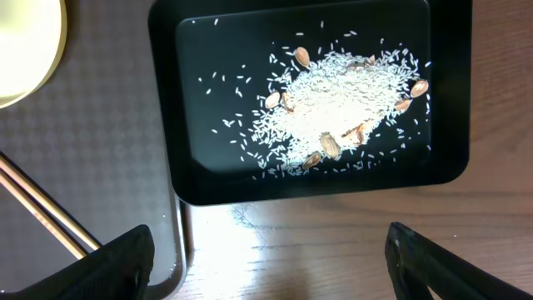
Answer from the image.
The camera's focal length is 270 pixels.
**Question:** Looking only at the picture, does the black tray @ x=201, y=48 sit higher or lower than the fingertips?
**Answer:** higher

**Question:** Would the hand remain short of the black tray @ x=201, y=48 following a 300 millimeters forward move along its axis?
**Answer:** no

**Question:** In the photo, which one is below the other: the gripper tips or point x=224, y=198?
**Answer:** the gripper tips

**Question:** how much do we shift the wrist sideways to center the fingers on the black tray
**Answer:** 63 millimeters to the left

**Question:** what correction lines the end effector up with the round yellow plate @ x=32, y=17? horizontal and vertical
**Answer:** 224 millimeters to the left, then 78 millimeters up

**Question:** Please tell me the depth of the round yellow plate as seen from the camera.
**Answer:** approximately 257 millimeters

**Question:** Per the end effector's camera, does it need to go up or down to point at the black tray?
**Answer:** up

